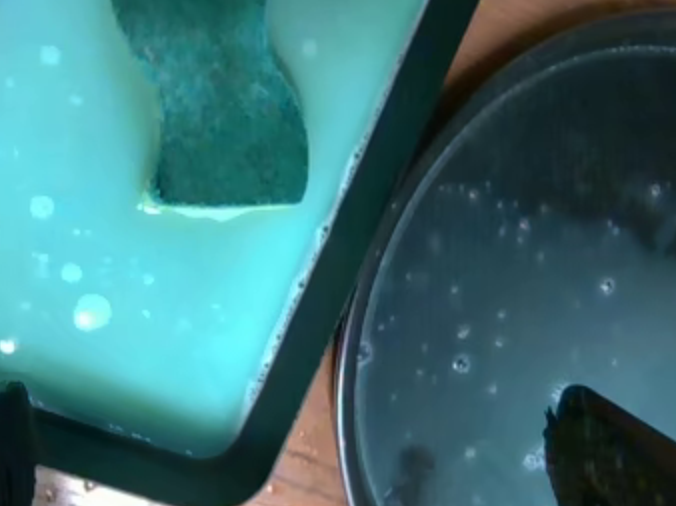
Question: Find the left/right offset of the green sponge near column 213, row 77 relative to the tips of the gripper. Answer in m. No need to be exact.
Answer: 0.03 metres to the left

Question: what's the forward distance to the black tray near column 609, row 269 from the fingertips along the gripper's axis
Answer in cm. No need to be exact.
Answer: 22 centimetres

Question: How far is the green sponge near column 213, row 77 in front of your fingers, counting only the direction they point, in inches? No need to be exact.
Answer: 7 inches

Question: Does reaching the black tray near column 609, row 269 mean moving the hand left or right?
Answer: right

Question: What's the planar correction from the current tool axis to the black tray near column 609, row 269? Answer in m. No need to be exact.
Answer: 0.17 metres to the right and 0.12 metres down

